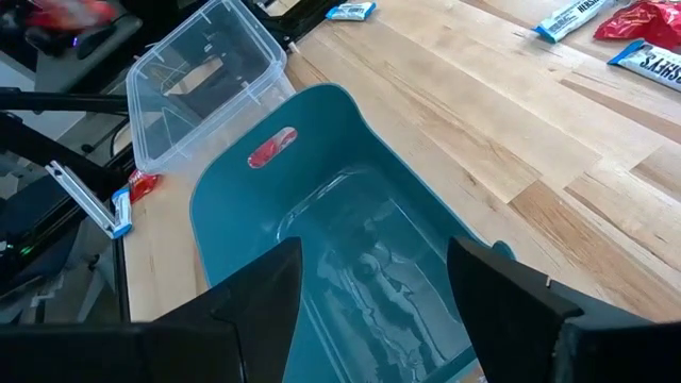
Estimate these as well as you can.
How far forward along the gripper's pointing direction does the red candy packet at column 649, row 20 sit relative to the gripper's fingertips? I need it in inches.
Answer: 10.9 inches
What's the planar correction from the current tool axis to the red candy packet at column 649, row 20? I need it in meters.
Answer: right by 0.283 meters, then up by 0.095 meters
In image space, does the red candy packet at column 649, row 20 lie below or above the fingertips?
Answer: above
